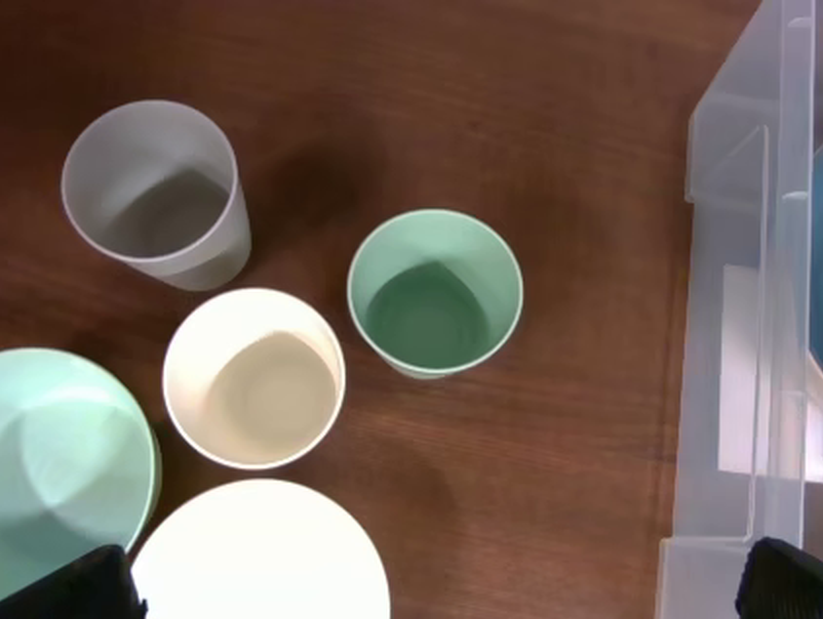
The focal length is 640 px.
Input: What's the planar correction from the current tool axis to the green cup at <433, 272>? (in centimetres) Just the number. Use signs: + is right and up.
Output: [-0.7, -4.3]
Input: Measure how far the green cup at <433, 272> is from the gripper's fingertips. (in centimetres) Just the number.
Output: 27.0
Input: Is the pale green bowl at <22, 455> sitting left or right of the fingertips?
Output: left
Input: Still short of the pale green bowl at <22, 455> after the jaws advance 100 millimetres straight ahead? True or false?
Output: True
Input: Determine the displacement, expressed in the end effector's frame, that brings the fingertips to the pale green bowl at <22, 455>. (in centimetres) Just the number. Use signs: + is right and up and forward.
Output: [-22.3, -12.1, 20.1]
